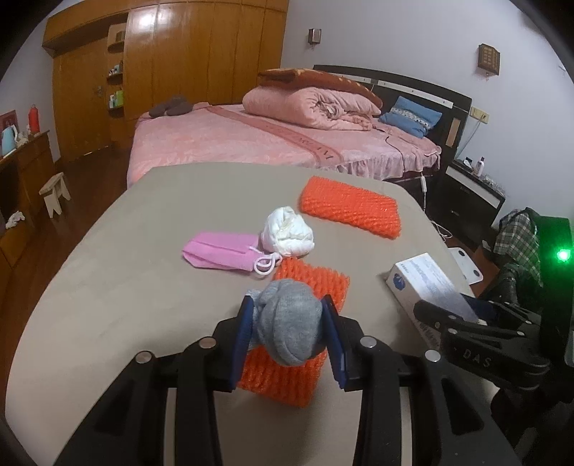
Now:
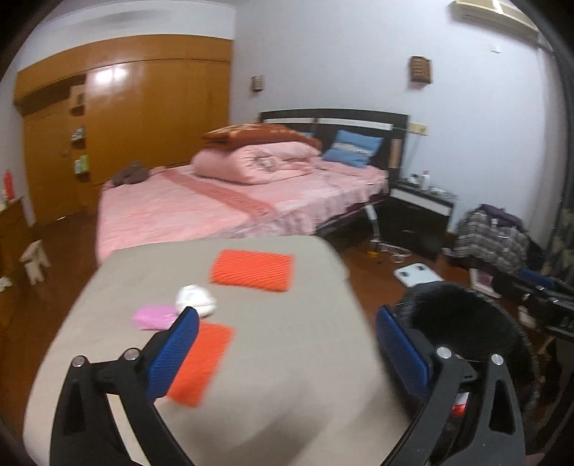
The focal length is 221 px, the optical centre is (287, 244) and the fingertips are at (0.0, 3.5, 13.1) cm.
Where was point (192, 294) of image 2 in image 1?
[290, 219]
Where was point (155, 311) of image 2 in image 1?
[219, 241]
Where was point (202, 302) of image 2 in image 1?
[304, 233]
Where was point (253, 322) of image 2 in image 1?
[368, 271]
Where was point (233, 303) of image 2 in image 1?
[336, 243]
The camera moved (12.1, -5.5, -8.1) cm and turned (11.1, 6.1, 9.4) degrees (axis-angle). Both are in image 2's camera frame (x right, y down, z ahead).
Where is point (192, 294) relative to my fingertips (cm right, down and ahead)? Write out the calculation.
In image 1: (290, 219)
Lens distortion: too large to triangulate
Depth ≈ 29.9 cm
Right of the camera ≈ -14.0 cm
Down from the camera ≈ 7.4 cm
From the fingertips = (right, down, depth) - fingertips = (-14.0, 7.4, 29.9) - (0.0, 3.5, 13.1) = (-14.0, 3.9, 16.8) cm
Would closing now pinch that exact spot? no
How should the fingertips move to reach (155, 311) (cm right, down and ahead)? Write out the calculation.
In image 1: (219, 241)
Lens distortion: too large to triangulate
Depth ≈ 28.2 cm
Right of the camera ≈ -20.1 cm
Down from the camera ≈ 10.3 cm
From the fingertips = (right, down, depth) - fingertips = (-20.1, 10.3, 28.2) - (0.0, 3.5, 13.1) = (-20.1, 6.8, 15.1) cm
Would closing now pinch that exact spot? no
